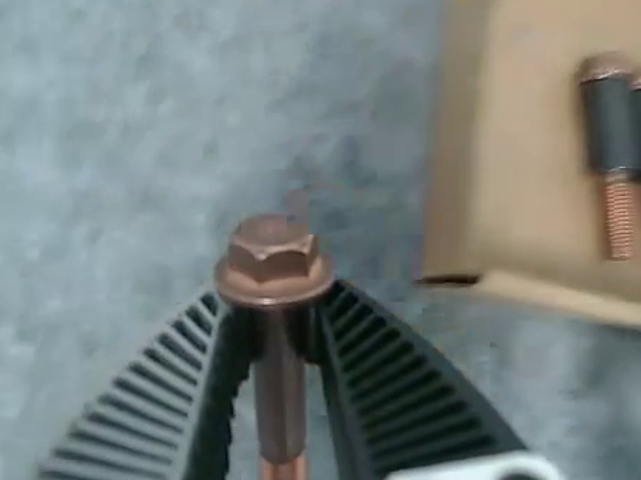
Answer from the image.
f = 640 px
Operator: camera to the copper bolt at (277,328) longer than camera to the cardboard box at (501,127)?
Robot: No
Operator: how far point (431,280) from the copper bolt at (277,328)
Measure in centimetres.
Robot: Approx. 10.1 cm
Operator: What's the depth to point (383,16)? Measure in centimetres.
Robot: Approx. 23.0 cm
